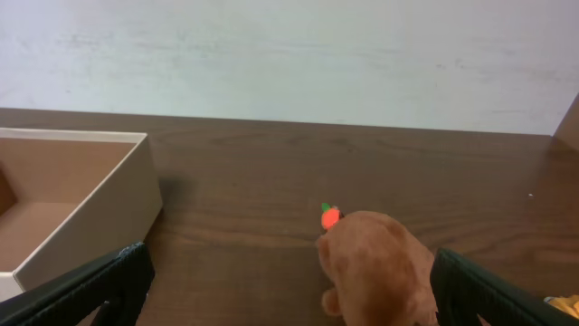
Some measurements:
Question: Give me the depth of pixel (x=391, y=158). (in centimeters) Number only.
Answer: 49.9

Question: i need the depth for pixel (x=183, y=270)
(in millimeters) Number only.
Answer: 288

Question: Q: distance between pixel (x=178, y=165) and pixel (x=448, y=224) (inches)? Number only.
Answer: 15.1

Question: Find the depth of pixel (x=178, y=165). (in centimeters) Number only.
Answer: 45.1

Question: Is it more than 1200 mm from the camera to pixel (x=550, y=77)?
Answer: no

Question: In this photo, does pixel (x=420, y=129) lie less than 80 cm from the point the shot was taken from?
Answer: yes

